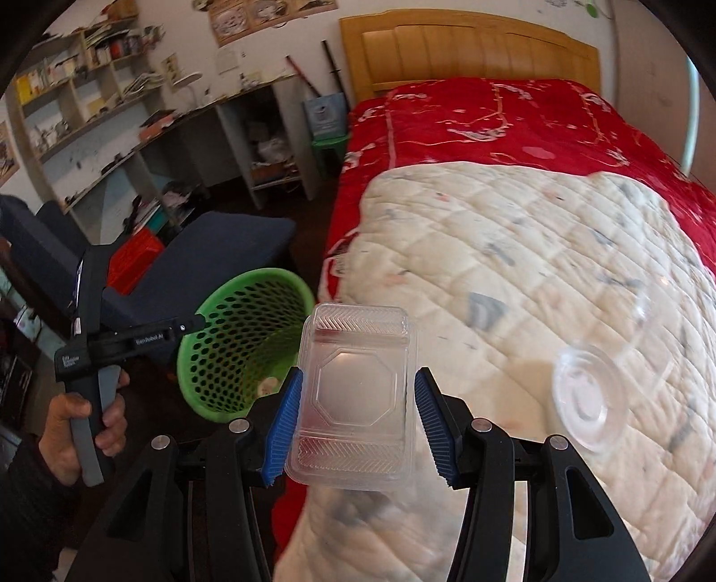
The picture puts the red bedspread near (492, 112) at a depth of 0.800 m.
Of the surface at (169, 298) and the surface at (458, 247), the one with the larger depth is the surface at (169, 298).
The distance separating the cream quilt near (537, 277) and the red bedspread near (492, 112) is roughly 0.971 m.
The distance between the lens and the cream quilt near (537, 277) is 0.262 m.
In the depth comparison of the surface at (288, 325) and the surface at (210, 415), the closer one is the surface at (210, 415).
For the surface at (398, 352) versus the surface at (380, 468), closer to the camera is the surface at (380, 468).
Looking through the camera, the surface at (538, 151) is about 0.512 m away.
